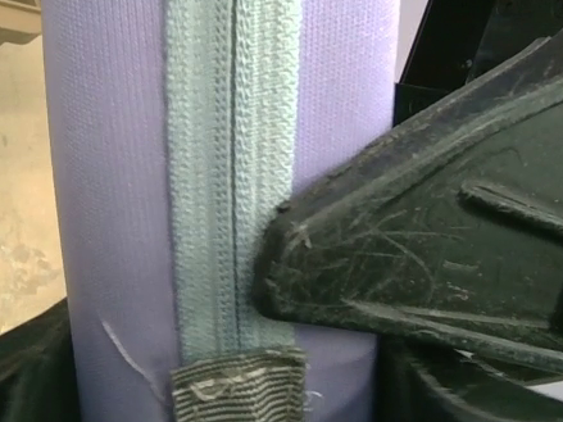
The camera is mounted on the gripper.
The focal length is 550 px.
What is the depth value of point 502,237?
93 millimeters
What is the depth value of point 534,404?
67 millimeters
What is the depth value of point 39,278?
544 millimeters
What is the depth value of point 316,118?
71 millimeters
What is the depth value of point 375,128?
76 millimeters
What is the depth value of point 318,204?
71 millimeters
